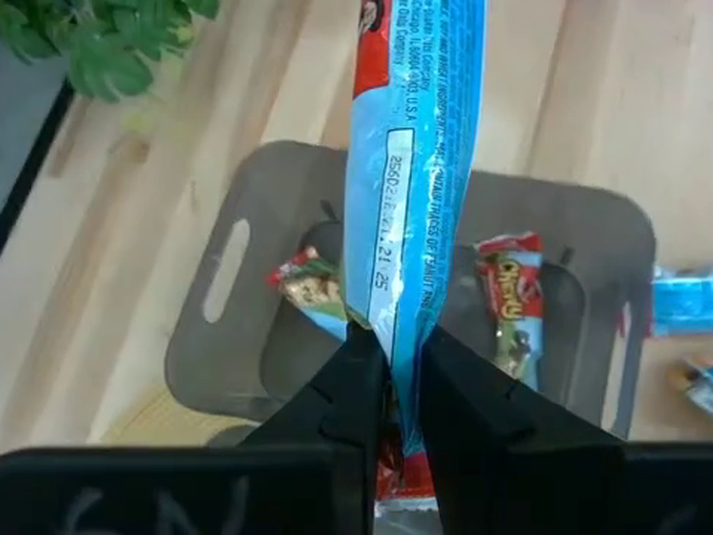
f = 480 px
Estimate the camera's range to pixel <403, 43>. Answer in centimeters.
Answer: 9.9 cm
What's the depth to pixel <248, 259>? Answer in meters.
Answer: 0.271 m
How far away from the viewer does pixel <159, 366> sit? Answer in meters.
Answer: 0.319 m
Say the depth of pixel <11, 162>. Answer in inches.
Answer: 16.0 in
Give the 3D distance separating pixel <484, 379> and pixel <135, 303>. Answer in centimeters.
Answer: 31.4 cm
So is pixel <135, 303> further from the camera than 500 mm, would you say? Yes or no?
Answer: no
